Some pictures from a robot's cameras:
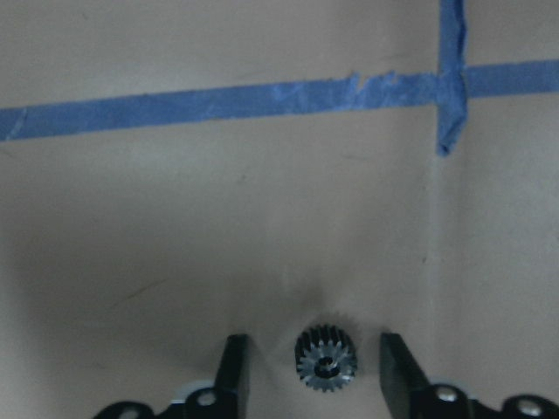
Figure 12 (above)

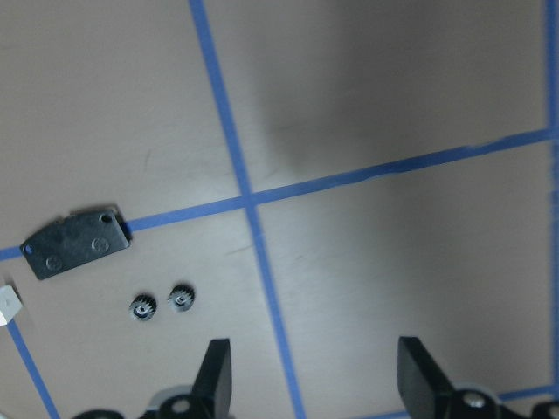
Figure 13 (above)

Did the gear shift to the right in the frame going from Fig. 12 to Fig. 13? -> No
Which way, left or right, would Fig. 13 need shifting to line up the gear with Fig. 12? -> Right
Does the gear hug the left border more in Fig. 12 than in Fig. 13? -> No
